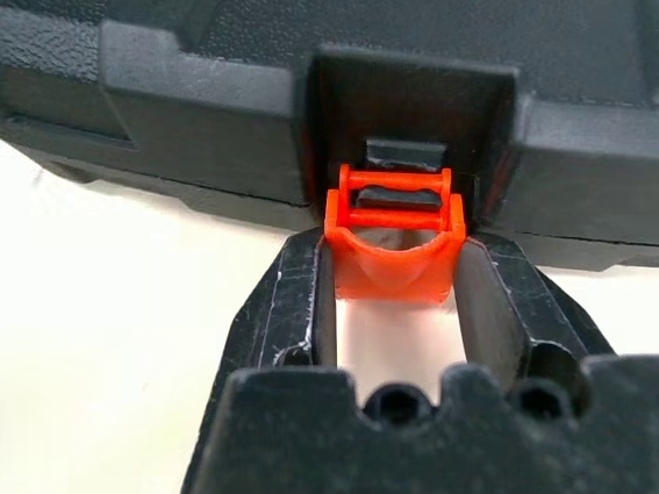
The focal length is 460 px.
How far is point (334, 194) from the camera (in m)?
0.098
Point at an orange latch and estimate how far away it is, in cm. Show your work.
Position in the image: (373, 273)
Edge pixels: (324, 230), (466, 237)
Span in pixels = sqrt((466 - 324)**2 + (237 - 230)**2) = 142 px
Actual span ~ 3.0 cm
Distance = focal length * actual span / span in pixels = 460 * 3.0 / 142 = 9.7 cm
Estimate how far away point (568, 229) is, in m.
0.093
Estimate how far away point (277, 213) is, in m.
0.109
